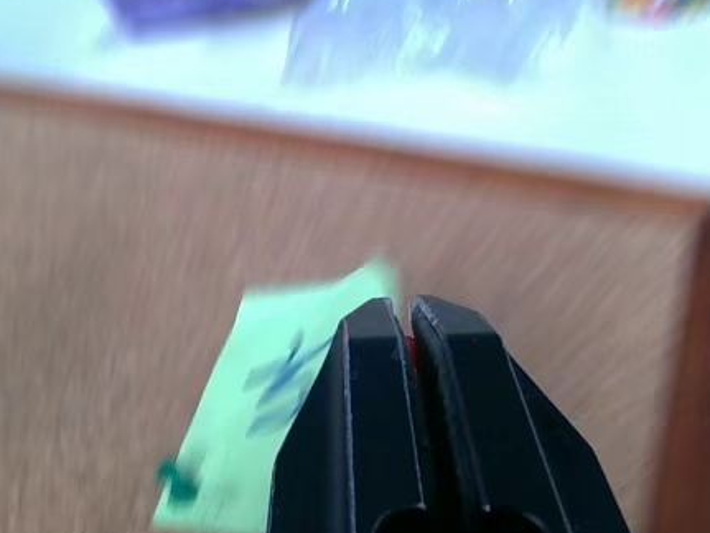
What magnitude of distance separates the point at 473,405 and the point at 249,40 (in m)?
0.339

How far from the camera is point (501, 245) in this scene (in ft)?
0.682

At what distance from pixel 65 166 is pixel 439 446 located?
0.243 m

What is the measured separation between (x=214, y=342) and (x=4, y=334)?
6.8 cm

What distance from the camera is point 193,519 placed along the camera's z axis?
144 millimetres

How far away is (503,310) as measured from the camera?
0.187 meters

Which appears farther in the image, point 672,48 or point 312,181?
point 672,48

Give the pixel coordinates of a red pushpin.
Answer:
(412, 344)

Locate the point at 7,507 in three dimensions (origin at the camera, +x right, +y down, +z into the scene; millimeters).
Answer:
(-83, 58, 150)

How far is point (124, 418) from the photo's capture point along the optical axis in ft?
0.549

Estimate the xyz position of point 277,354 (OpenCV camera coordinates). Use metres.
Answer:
(-0.021, 0.024, 0.178)

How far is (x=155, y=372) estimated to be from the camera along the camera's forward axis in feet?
0.587

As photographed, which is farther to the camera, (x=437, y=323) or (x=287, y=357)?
(x=287, y=357)

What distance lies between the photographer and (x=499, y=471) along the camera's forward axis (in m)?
0.062

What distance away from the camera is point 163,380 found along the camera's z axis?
17.6 centimetres

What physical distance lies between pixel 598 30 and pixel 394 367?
31.0cm

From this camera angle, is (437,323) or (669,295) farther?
(669,295)

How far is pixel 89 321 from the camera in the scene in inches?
7.73
